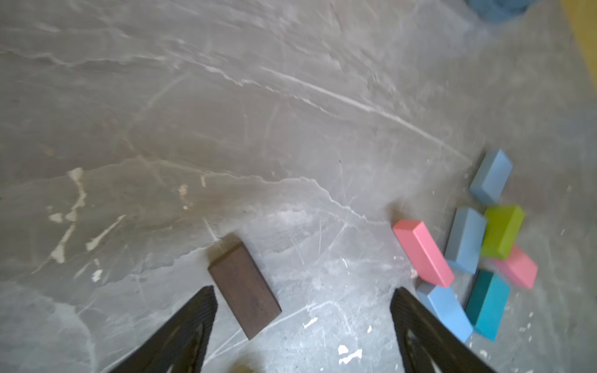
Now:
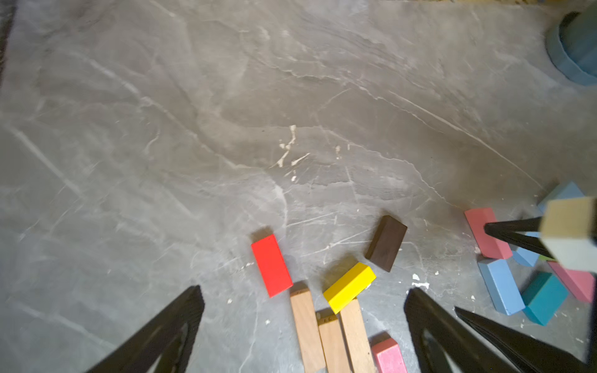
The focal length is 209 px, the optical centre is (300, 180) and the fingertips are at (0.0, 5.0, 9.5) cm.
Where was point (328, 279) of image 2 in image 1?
out of view
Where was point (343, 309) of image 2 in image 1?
out of view
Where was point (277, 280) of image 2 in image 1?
out of view
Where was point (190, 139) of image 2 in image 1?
out of view
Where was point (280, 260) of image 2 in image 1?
out of view
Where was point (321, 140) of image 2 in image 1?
[145, 183]
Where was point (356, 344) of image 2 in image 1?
out of view
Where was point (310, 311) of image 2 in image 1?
out of view
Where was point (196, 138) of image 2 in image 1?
out of view
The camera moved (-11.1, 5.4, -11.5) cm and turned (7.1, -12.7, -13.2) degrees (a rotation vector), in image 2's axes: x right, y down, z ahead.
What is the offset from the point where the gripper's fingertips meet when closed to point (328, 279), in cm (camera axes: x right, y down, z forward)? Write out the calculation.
Same point in image 1: out of view, so can't triangulate
Depth by eye ~ 26.1 cm
Right of the camera ~ 3.6 cm
Down from the camera ~ 11.7 cm
From the fingertips = (right, down, depth) - fingertips = (3.6, 11.7, 26.1) - (0.0, 5.0, 9.5) = (3.6, 6.7, 16.6) cm
Between the fingers? no
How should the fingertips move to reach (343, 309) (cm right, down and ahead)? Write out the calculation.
Same point in image 1: out of view, so can't triangulate
Depth by eye ~ 24.4 cm
Right of the camera ~ 5.0 cm
Down from the camera ~ 14.1 cm
From the fingertips = (right, down, depth) - fingertips = (5.0, 14.1, 24.4) - (0.0, 5.0, 9.5) = (5.0, 9.1, 14.9) cm
Between the fingers? no
